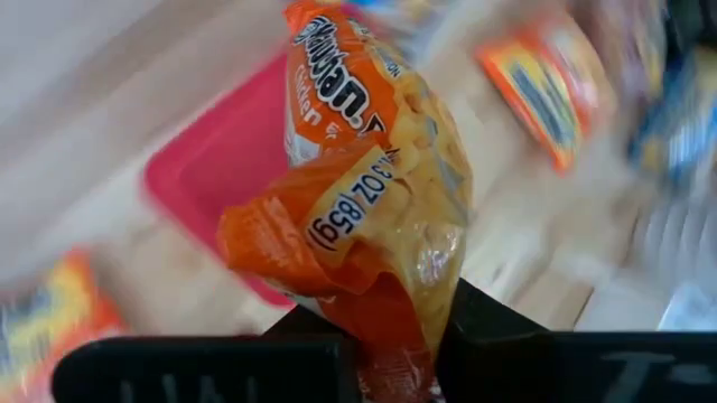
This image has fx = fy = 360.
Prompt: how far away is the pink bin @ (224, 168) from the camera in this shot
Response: 11.0 inches

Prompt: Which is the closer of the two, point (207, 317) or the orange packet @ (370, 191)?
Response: the orange packet @ (370, 191)

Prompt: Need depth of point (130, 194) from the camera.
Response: 10.2 inches

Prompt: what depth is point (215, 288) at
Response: 11.1 inches

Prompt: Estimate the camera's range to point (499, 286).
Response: 15.1 inches

